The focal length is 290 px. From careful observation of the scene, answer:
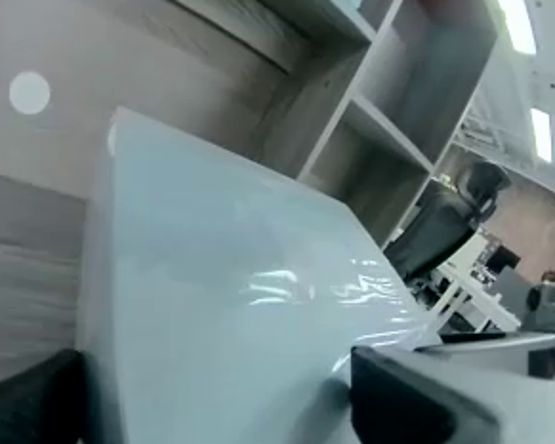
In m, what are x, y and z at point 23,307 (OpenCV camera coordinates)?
(-0.186, 0.067, 0.159)

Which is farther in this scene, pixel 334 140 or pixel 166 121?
pixel 334 140

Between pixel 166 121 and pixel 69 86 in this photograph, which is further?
pixel 166 121

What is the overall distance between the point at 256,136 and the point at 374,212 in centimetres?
26.3

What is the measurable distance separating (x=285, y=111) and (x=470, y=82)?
339 millimetres

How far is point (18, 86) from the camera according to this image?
224 mm

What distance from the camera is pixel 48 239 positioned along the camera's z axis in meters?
0.232

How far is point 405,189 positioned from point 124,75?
1.521 ft

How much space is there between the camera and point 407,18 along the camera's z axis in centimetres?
44.0

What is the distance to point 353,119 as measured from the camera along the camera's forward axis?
41.1cm

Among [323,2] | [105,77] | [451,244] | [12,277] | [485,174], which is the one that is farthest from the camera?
[451,244]

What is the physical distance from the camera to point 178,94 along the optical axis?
0.330 meters

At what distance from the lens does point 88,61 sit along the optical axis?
0.255 metres

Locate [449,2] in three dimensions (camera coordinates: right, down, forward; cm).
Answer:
(30.3, -36.0, 39.2)

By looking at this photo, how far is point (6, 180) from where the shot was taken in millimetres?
255

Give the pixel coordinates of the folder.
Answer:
[224, 345]

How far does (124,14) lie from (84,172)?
0.658ft

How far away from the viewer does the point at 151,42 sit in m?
0.281
